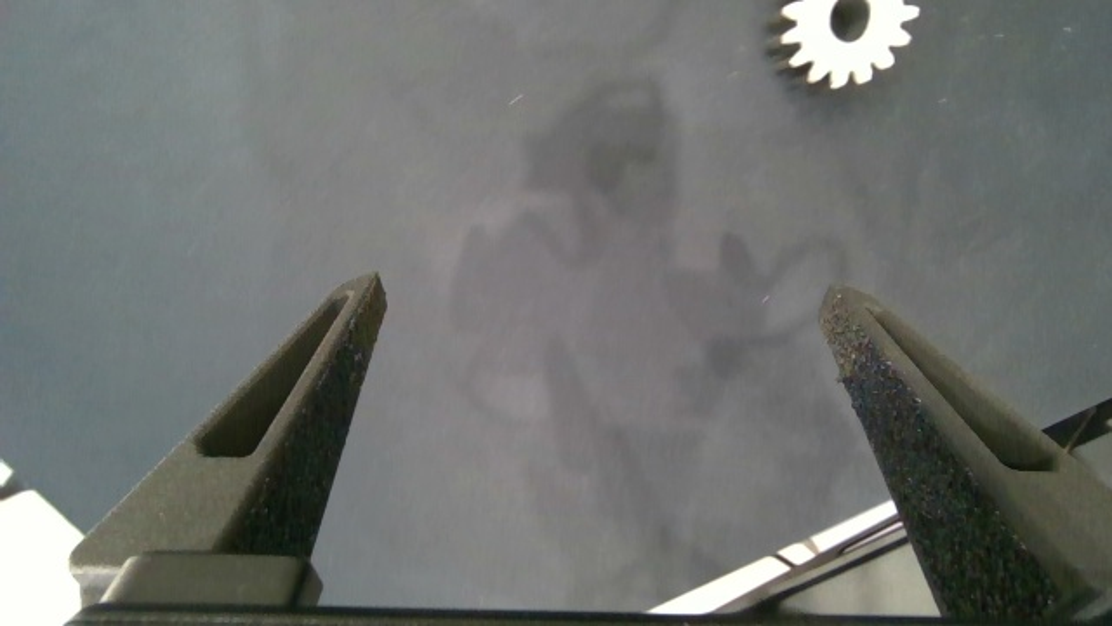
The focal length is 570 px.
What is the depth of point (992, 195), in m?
0.225
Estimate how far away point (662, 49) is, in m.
0.213
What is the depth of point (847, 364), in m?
0.114
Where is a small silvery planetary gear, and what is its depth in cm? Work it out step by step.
Position in the image: (840, 59)
Edge pixels: (782, 44), (906, 44)
Size in pixels = 906 - 782 = 124 px
Real size ≈ 4.1 cm
Depth = focal length · real size / size in pixels = 570 · 4.1 / 124 = 18.8 cm
